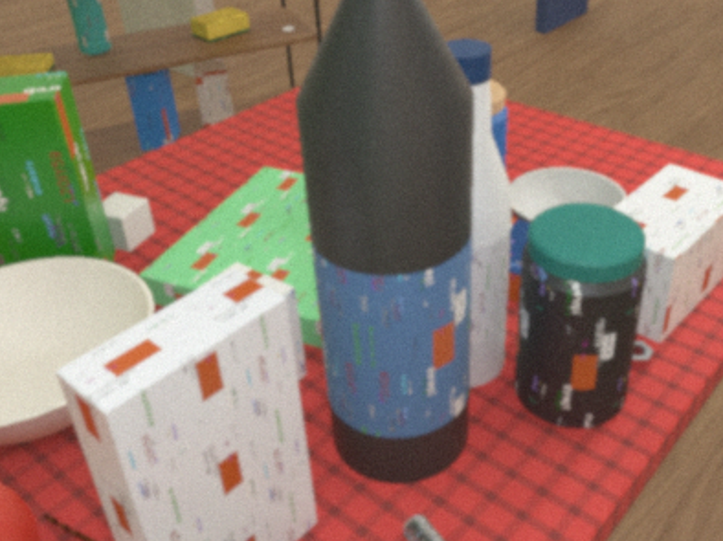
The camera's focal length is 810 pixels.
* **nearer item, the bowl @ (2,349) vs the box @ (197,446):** box
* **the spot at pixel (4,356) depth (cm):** 60.7
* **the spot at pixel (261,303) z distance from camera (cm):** 37.8
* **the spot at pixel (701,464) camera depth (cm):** 140.8
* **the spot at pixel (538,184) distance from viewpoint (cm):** 73.9
